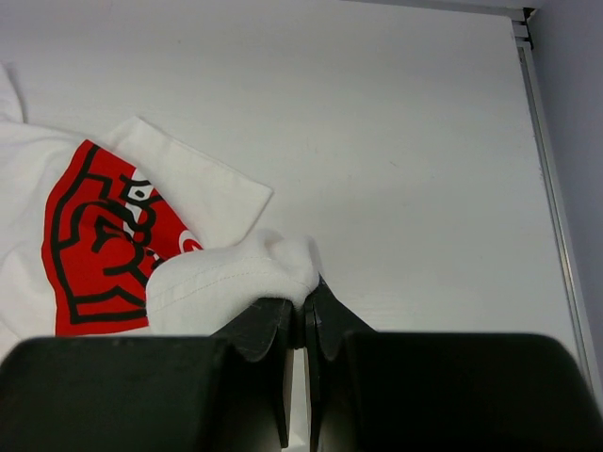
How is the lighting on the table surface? Soft and fairly even, slightly dim.
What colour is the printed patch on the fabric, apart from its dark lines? The printed patch is mostly red with a little white.
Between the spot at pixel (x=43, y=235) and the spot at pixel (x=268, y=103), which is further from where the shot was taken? The more distant is the spot at pixel (x=268, y=103).
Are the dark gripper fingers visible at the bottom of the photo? Yes, they are.
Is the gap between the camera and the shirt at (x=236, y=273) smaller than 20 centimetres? yes
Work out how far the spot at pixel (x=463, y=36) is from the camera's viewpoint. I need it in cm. That's 49.0 centimetres.
